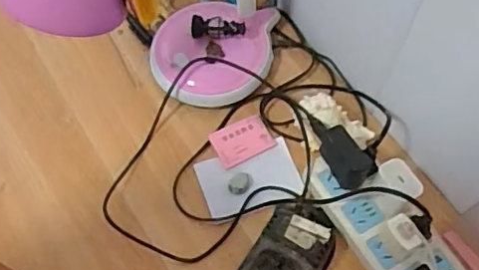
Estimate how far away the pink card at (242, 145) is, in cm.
63.1
